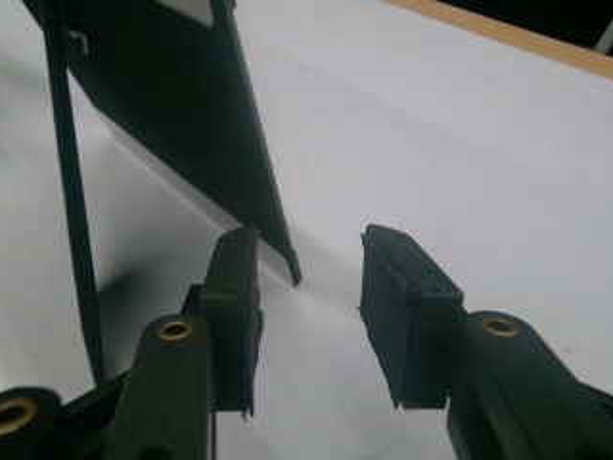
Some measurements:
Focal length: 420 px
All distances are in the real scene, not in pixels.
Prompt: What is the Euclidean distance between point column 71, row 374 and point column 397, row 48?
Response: 0.331 m

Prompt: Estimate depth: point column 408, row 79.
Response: 0.321 m

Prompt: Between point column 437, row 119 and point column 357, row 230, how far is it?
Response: 0.120 m

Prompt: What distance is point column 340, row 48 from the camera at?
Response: 0.348 m

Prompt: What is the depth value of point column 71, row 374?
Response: 0.157 m

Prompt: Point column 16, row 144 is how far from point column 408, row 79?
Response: 0.275 m

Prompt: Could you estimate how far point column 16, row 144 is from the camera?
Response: 0.243 m

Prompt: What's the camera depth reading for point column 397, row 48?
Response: 0.353 m

